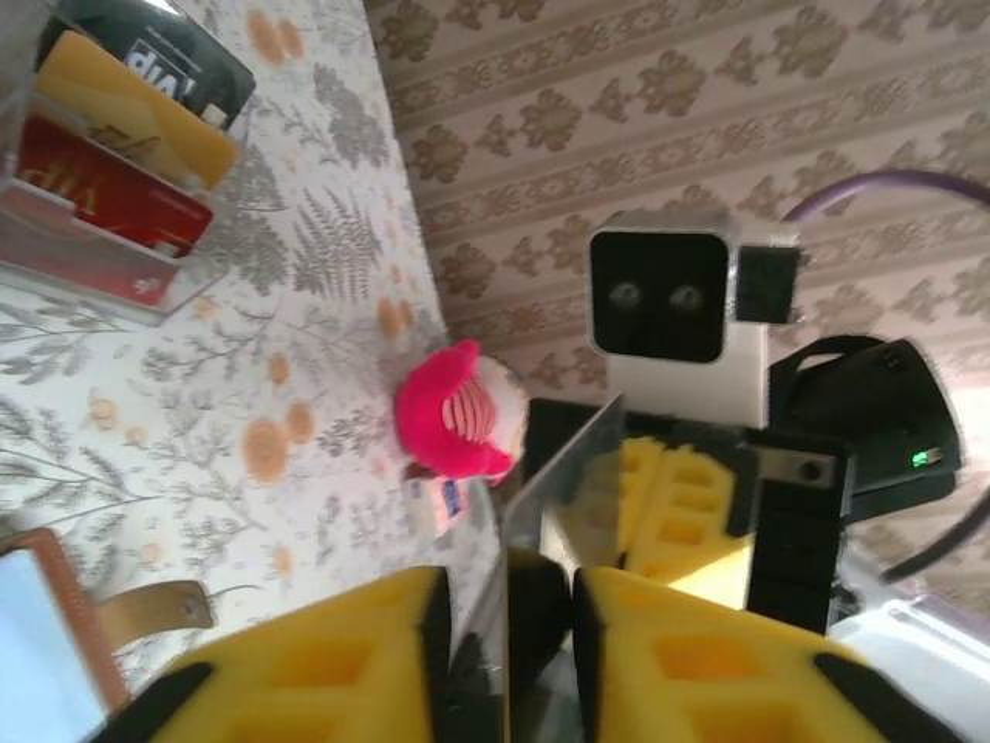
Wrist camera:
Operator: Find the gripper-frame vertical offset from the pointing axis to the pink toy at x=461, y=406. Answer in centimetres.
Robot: down by 18.8 cm
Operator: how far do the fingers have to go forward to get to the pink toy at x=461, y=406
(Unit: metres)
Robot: 0.397 m
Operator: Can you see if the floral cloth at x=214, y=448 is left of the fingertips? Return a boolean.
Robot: true
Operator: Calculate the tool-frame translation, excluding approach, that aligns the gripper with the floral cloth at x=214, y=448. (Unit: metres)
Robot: left by 0.158 m, down by 0.107 m
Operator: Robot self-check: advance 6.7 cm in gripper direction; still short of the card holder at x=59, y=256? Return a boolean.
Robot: true
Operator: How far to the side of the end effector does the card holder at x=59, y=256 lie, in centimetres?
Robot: left by 18.0 cm
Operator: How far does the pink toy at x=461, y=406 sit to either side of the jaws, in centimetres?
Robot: left by 3.7 cm
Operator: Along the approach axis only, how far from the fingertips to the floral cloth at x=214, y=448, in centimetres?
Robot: 20.5 cm
